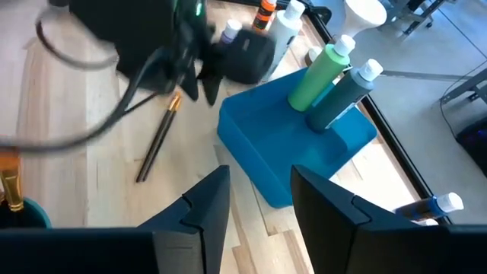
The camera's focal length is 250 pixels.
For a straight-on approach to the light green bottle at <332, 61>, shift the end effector 13.7cm right and 2.6cm up.
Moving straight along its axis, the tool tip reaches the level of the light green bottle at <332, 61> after 32.8cm.
